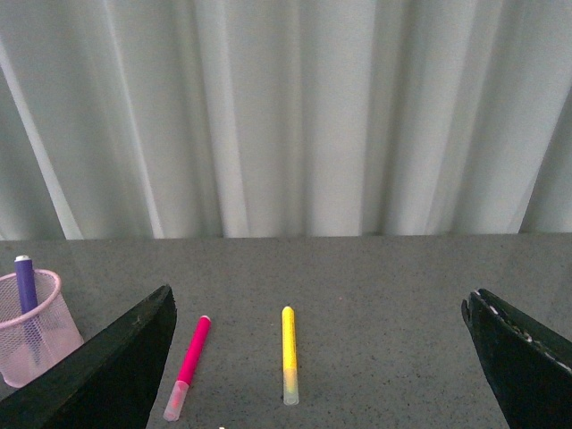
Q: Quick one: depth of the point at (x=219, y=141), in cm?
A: 56.5cm.
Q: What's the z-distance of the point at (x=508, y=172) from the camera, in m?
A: 0.582m.
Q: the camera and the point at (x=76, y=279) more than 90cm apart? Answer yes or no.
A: No.
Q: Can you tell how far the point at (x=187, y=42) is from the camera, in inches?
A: 20.7in.
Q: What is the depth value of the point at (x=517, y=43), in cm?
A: 50.5cm.
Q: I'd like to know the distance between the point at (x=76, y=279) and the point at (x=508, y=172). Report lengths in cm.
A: 71.4cm.
